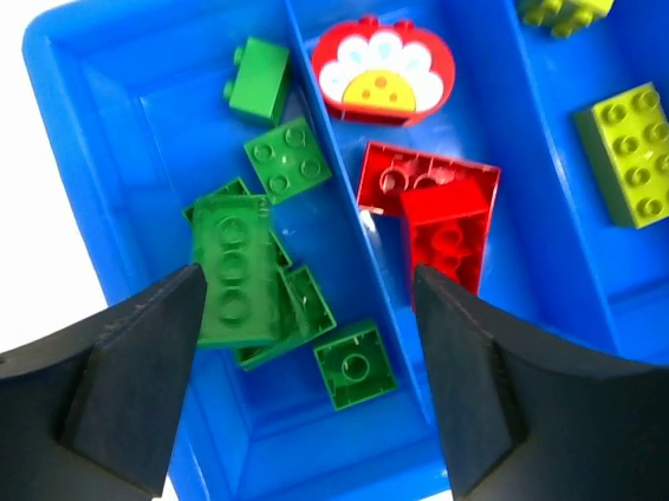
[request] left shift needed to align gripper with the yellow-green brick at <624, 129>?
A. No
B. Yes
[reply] A
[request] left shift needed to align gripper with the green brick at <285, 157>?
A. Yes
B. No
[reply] A
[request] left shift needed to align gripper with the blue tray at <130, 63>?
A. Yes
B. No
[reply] A
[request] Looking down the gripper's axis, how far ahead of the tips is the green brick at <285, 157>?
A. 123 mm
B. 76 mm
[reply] B
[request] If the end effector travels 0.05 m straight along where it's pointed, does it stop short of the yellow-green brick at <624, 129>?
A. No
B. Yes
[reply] B
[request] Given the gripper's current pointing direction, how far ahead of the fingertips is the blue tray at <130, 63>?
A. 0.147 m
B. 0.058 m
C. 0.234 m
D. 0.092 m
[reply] D
